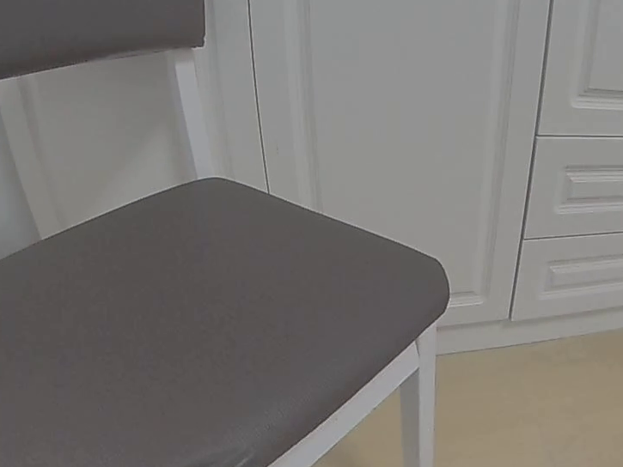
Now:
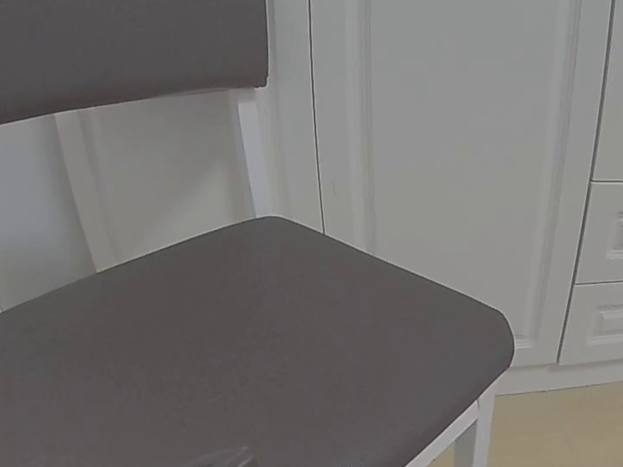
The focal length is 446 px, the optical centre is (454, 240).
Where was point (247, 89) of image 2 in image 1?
[185, 50]
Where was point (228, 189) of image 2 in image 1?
[169, 151]
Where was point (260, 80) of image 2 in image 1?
[198, 40]
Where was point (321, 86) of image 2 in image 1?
[261, 44]
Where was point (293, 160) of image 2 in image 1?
[235, 120]
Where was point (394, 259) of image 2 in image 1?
[341, 218]
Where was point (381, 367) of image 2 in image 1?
[315, 316]
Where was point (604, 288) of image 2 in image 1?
[553, 243]
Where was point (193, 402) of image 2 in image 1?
[131, 357]
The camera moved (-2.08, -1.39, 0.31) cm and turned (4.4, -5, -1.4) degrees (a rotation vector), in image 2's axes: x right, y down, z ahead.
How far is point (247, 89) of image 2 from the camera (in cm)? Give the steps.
In image 1: (185, 50)
Lens distortion: too large to triangulate
Depth ≈ 49.2 cm
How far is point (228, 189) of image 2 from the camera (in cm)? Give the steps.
In image 1: (169, 151)
Lens distortion: too large to triangulate
Depth ≈ 58.1 cm
